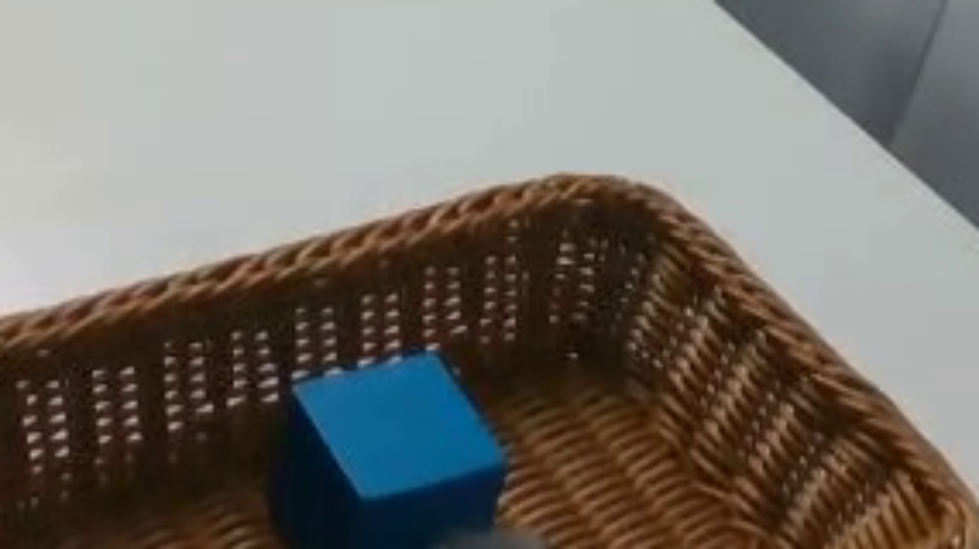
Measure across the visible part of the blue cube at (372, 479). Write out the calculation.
Actual span ≈ 7.4 cm
Edge pixels: (278, 527), (487, 423)
Apparent span = √((487 - 278)² + (527 - 423)²) = 233 px
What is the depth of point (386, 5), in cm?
92.5
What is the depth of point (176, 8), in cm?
89.1
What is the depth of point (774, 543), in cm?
68.1
